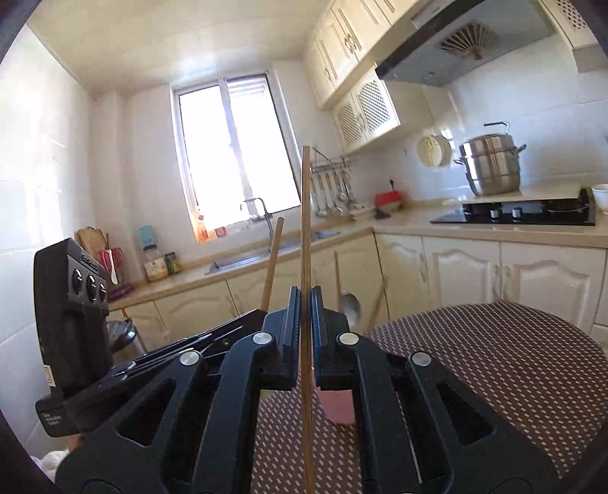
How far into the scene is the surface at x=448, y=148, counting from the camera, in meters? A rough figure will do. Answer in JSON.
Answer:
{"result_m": 1.20}
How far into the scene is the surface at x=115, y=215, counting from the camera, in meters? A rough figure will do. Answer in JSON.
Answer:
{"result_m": 1.29}
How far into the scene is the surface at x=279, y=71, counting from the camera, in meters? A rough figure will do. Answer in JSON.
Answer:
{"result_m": 1.76}
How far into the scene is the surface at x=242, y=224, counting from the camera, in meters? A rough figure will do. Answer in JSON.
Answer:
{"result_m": 1.69}
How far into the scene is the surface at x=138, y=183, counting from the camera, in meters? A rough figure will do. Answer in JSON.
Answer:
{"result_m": 1.45}
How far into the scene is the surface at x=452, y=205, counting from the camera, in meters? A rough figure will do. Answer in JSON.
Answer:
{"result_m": 1.20}
